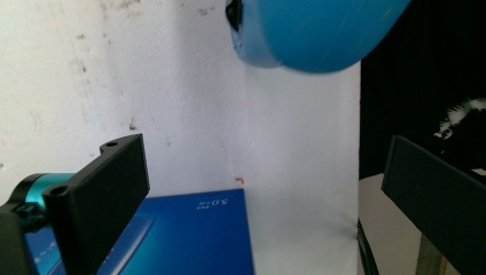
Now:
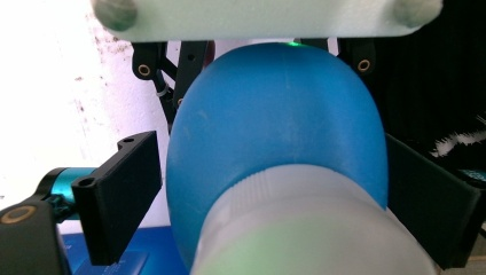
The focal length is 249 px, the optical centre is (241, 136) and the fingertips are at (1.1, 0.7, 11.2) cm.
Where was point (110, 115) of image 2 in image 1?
[114, 75]
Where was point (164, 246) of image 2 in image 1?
[174, 212]
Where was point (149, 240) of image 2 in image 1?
[158, 207]
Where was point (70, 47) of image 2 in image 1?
[71, 2]
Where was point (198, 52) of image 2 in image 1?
out of view
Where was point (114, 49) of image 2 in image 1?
[117, 5]
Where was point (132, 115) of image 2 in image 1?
[136, 75]
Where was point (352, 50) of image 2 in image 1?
out of view
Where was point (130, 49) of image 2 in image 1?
[134, 5]
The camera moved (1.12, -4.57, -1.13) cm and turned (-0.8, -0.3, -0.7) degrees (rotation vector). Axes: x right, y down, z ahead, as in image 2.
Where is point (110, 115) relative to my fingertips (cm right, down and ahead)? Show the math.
In image 1: (114, 75)
Lens distortion: small
Corrected for the turn = (114, 75) rotated by (0.8, 0.3, 0.7) degrees = (116, 70)
Parallax in y = 70 - 115 = -45 px
Pixels from centre = 70 - 136 = -66 px
Depth = (focal length × move down - pixels from centre × move ahead) / parallax = (249 × (-4.57) - (-66) × (-1.13)) / (-45) = (-1137.93 - 74.58) / (-45) = -1212.51 / (-45) = 26.9 cm
Right of the camera ≈ -14.3 cm
Down from the camera ≈ -2.3 cm
From the fingertips = (right, down, depth) - fingertips = (-14.3, -2.3, 26.9) - (1.1, 0.7, 11.2) = (-15.4, -3.0, 15.7) cm
Would the fingertips close on that exact spot? no
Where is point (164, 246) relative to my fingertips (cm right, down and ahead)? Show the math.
In image 1: (174, 212)
Lens distortion: small
Corrected for the turn = (174, 212) rotated by (0.8, 0.3, 0.7) degrees = (175, 207)
Parallax in y = 207 - 246 = -39 px
Pixels from centre = 207 - 136 = 71 px
Depth = (focal length × move down - pixels from centre × move ahead) / parallax = (249 × (-4.57) - 71 × (-1.13)) / (-39) = (-1137.93 - (-80.23)) / (-39) = -1057.7 / (-39) = 27.1 cm
Right of the camera ≈ -8.5 cm
Down from the camera ≈ 12.2 cm
From the fingertips = (right, down, depth) - fingertips = (-8.5, 12.2, 27.1) - (1.1, 0.7, 11.2) = (-9.6, 11.5, 15.9) cm
Would the fingertips close on that exact spot? no
